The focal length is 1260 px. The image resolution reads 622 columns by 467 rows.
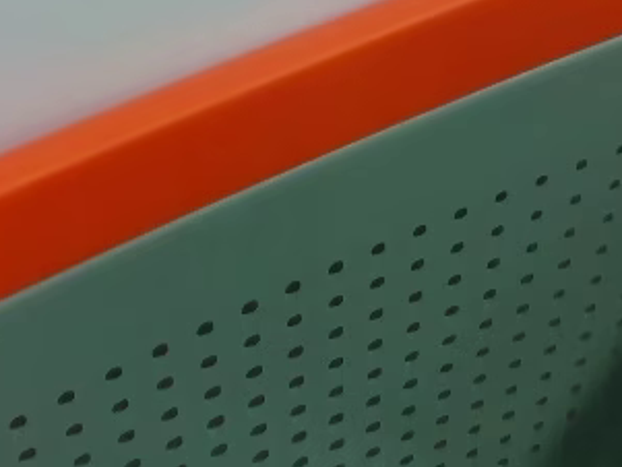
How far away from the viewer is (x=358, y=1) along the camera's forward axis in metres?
0.228

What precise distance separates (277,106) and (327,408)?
89 mm

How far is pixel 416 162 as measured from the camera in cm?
24.3

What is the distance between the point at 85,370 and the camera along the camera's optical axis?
0.754 feet

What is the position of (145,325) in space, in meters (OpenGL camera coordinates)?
(-0.031, -0.017, -0.231)

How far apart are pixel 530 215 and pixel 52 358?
109mm

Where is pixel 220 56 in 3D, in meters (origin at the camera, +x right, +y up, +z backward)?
(-0.016, 0.031, -0.219)

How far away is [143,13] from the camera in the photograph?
20.9cm

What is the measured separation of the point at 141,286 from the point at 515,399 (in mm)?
130

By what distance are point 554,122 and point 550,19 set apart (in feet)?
0.086

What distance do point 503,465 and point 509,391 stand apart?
3.4 centimetres

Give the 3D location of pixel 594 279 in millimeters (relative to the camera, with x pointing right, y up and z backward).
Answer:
(66, -11, -303)

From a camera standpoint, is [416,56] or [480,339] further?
[480,339]

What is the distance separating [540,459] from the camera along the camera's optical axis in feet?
1.142

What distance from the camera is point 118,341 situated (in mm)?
230

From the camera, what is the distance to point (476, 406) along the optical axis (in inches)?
12.29

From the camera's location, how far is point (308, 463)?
11.44 inches

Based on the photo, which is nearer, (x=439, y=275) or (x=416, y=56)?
(x=416, y=56)

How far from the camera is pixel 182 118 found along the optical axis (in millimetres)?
207
